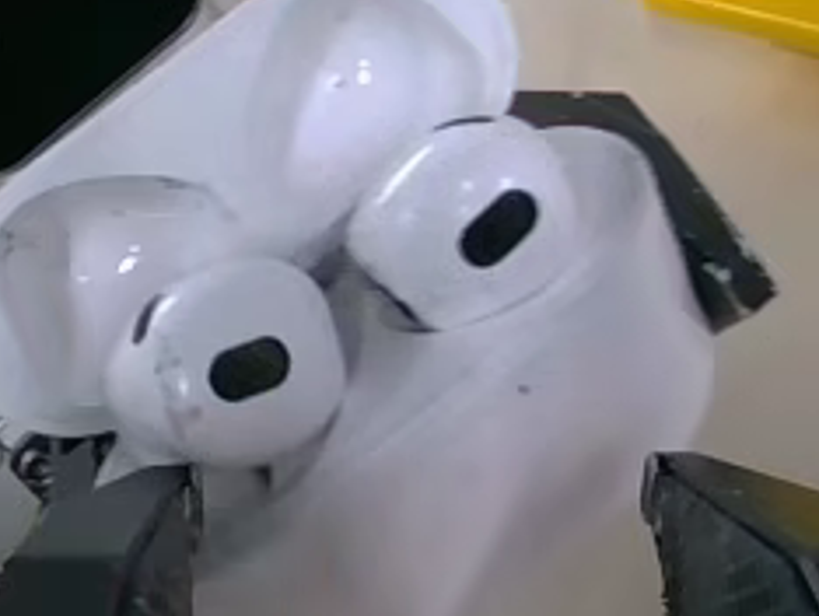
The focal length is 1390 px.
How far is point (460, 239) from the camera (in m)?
0.122
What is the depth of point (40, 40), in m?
0.171
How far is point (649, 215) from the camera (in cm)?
13.2
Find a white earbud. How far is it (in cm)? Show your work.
Pixel: (467, 229)
Edges: (387, 296), (554, 153)
Apparent size = √((554 - 387)² + (296 - 153)²) = 220 px
Actual size ≈ 2.0 cm
Distance = focal length × actual size / apparent size = 1390 × 2.0 / 220 = 12.6 cm
